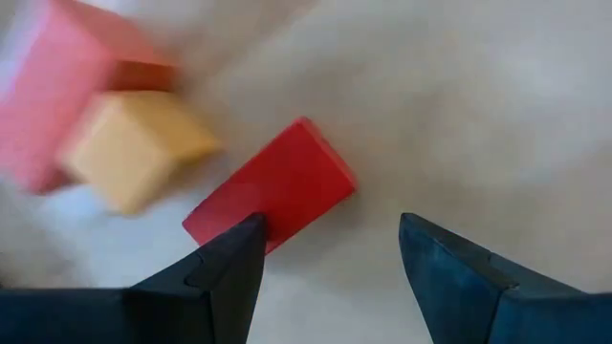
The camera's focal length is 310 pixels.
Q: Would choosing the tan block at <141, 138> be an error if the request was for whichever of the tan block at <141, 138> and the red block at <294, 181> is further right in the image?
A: yes
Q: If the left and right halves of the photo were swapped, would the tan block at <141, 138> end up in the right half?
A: yes
